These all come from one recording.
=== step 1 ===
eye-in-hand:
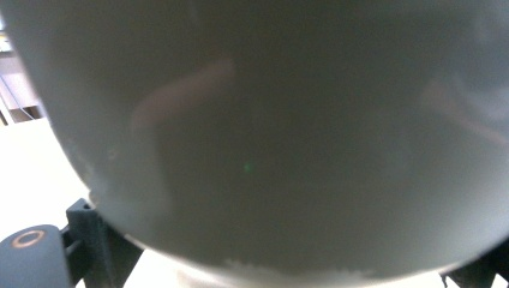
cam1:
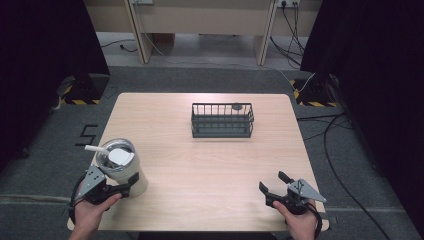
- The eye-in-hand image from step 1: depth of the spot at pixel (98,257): 2.9in.
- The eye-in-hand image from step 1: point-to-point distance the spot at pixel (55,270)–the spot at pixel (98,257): 0.7in.
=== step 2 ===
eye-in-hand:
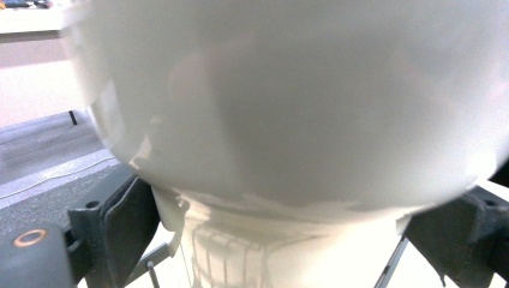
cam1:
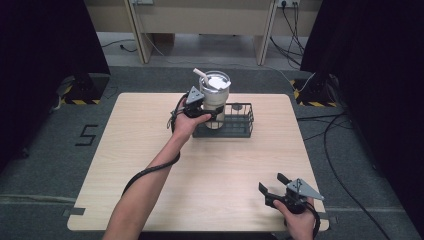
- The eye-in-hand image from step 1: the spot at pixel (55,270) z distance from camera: 2.3in.
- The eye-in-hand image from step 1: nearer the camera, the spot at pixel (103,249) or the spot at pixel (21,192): The spot at pixel (103,249).
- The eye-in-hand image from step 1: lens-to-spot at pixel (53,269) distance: 2.3in.
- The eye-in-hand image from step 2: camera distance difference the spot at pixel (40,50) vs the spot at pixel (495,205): 40.8in.
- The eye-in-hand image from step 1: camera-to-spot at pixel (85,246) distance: 2.9in.
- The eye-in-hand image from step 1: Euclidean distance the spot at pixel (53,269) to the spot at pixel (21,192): 11.1in.
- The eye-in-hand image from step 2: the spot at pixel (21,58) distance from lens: 42.0in.
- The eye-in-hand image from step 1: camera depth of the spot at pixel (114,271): 3.0in.
